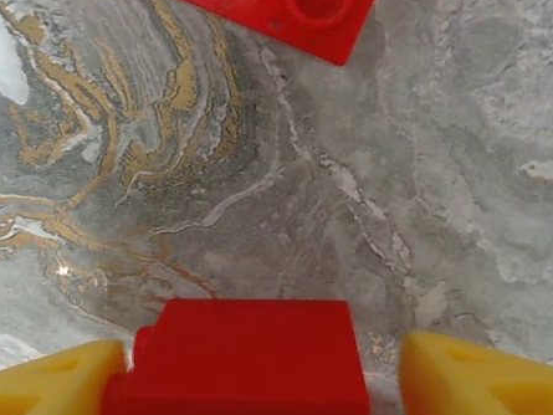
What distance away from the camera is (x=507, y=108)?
9.1 cm

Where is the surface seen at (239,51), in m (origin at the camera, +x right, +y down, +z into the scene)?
(-0.007, -0.029, 0.090)

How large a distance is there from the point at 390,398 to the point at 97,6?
0.333 ft

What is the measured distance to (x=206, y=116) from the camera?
93 mm

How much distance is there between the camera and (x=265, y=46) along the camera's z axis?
0.089 m

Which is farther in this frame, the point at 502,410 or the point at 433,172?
the point at 433,172

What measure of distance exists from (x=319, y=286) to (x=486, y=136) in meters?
0.044

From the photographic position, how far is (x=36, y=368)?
0.078 meters

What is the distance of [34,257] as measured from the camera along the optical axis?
4.07 inches

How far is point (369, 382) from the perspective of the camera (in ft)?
0.357

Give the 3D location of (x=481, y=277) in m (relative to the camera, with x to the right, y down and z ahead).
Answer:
(0.042, 0.014, 0.101)

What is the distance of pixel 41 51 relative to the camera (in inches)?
3.58

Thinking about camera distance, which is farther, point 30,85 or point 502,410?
point 30,85

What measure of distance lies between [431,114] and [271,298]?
0.049m

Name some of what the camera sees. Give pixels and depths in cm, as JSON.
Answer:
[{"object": "small red brick", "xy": [244, 373], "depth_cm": 8.0}]

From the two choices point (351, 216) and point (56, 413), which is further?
point (351, 216)

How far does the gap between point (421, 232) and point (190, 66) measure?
0.056 meters

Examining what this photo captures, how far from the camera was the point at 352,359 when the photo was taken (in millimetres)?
84
